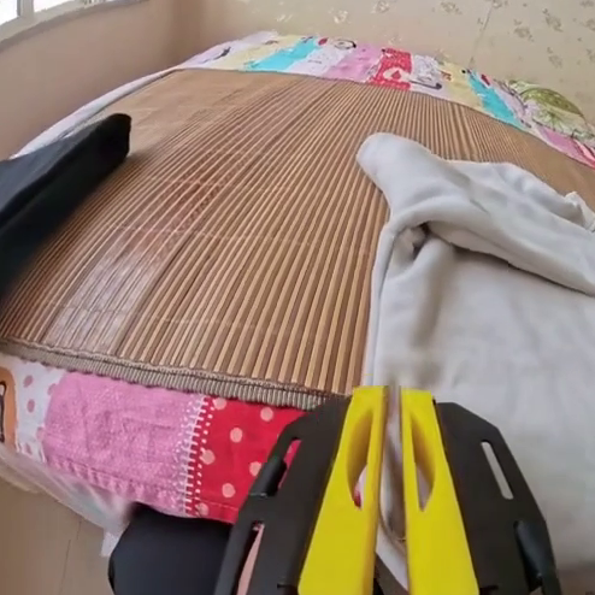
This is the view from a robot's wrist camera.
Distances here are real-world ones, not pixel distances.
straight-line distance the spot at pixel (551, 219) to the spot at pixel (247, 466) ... 621 mm.
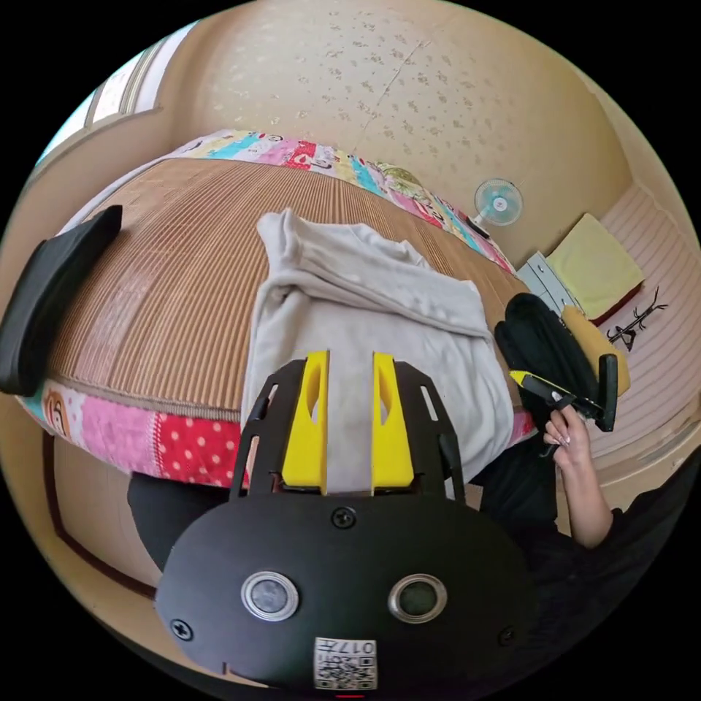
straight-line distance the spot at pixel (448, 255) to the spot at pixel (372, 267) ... 667 mm.
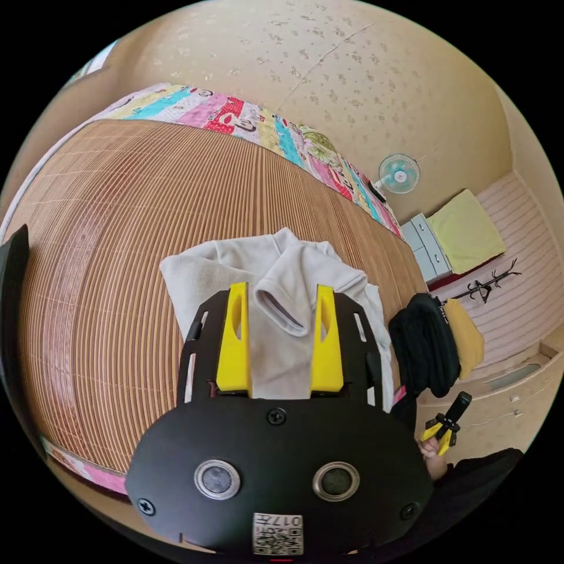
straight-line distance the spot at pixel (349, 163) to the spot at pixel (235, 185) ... 2003 mm.
